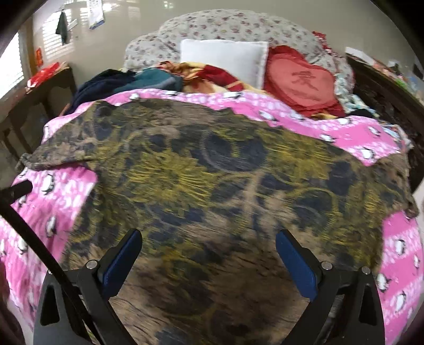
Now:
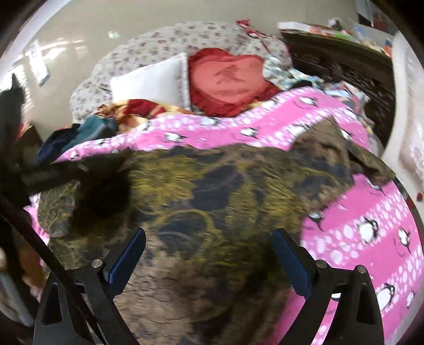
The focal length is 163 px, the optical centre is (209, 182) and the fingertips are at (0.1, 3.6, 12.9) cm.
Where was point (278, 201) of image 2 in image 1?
[371, 201]
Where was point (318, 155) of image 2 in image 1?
[392, 178]
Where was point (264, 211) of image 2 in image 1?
[364, 207]
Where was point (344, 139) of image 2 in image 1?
[405, 173]
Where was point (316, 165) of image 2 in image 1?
[389, 184]
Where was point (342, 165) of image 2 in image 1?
[404, 190]
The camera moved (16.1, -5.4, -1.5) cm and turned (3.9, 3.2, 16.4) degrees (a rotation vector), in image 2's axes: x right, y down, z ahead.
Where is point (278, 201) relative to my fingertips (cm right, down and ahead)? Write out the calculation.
Same point in image 1: (371, 201)
Lens distortion: too large to triangulate
Depth ≈ 18.2 cm
Right of the camera ≈ 8.3 cm
Down from the camera ≈ 2.3 cm
Offset = (right, down, depth) - fingertips = (8.3, 2.3, 18.2) - (0.1, 3.6, 12.9) = (8.2, -1.3, 5.3) cm
Between the fingers? no
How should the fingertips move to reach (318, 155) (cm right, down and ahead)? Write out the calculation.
Same point in image 1: (392, 178)
Lens distortion: too large to triangulate
Depth ≈ 17.9 cm
Right of the camera ≈ 14.7 cm
Down from the camera ≈ -3.6 cm
Offset = (right, down, depth) - fingertips = (14.7, -3.6, 17.9) - (0.1, 3.6, 12.9) = (14.6, -7.2, 5.0) cm
Between the fingers? no
